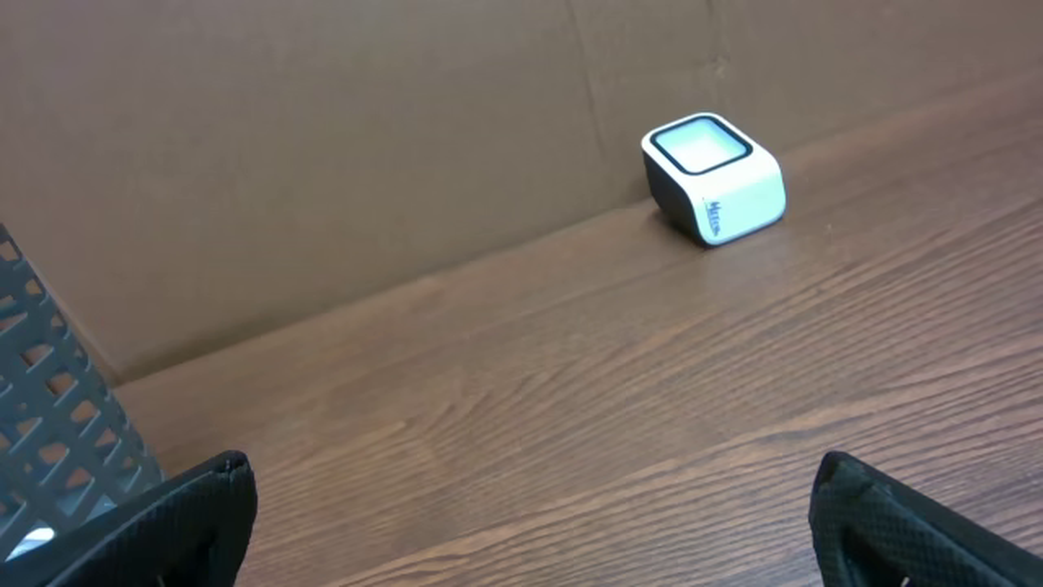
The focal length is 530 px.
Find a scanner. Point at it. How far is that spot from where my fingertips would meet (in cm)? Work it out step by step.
Where the fingertips would meet: pixel (518, 482), depth ~ 9.5 cm
Scanner: pixel (712, 176), depth ~ 47.3 cm
Forward = object depth - fingertip depth = 47.3 - 9.5 = 37.8 cm
Right of the fingertips ~ 17.0 cm
Down from the fingertips ~ -14.0 cm
Straight-line distance = sqrt(forward**2 + right**2 + down**2) = sqrt(37.8**2 + 17.0**2 + (-14.0)**2) = 43.7 cm
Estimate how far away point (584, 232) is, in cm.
60.9
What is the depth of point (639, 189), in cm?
63.8
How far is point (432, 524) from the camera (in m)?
0.316
